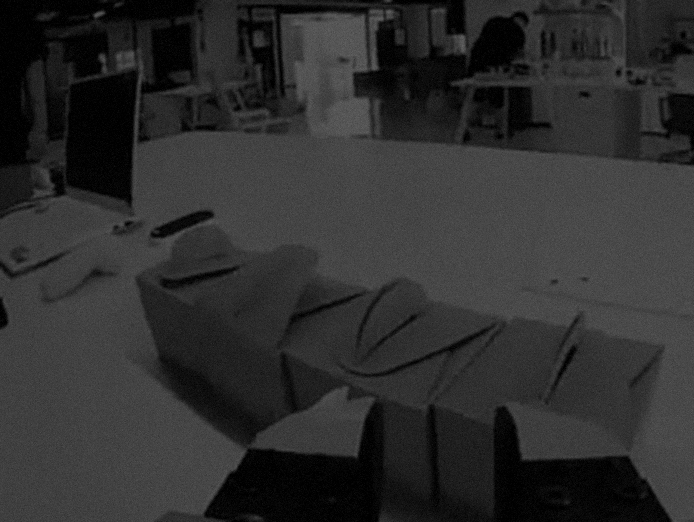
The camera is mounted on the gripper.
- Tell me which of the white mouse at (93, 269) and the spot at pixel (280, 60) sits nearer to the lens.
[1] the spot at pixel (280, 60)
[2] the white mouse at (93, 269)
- 2
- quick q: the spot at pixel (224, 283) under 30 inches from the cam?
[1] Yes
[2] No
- 1
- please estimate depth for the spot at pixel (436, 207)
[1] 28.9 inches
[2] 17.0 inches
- 1
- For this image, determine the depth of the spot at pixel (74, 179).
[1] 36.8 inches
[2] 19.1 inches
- 1
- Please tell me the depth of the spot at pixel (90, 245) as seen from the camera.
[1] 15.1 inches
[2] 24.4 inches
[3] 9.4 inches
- 2
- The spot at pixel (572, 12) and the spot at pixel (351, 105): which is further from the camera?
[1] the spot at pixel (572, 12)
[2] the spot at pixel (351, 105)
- 2
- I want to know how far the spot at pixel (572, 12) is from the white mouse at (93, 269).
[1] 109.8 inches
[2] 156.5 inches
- 2
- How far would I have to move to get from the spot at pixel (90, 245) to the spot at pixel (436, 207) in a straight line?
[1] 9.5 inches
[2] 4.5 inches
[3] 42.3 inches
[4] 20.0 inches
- 4
